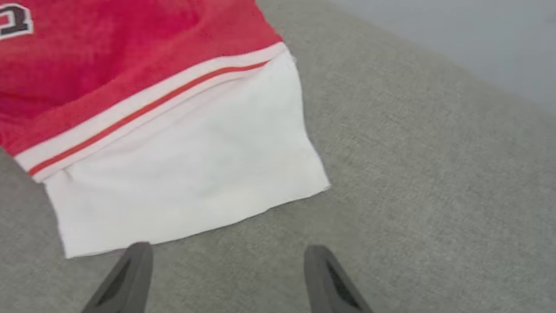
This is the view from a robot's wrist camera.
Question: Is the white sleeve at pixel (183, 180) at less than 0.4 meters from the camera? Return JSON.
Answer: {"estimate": true}

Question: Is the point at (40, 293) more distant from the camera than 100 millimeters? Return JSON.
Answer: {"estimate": true}

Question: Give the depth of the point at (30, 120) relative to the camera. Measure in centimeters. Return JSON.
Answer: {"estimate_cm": 18.6}

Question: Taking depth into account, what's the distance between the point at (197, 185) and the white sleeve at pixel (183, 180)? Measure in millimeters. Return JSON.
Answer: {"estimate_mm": 7}

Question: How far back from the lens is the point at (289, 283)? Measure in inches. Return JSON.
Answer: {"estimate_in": 7.5}

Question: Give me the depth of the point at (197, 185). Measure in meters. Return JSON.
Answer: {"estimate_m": 0.194}

